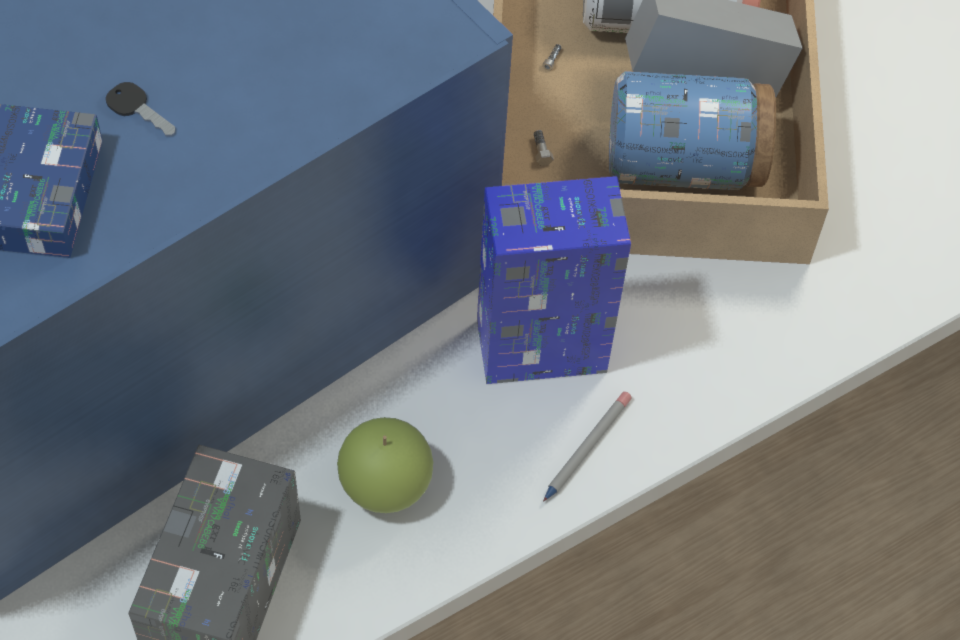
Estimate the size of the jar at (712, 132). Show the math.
Actual size: about 12.7 cm
Edge pixels: (610, 126), (774, 136)
Size in pixels = sqrt((774 - 610)^2 + (136 - 126)^2) = 164 px
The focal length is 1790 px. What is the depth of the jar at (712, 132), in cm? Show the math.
Distance from the camera = focal length * actual size / size in pixels = 1790 * 12.7 / 164 = 138.6 cm
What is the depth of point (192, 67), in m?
1.137
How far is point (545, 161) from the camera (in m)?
1.443
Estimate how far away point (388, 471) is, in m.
1.235
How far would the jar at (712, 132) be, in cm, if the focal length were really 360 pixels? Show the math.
Distance from the camera = focal length * actual size / size in pixels = 360 * 12.7 / 164 = 27.9 cm
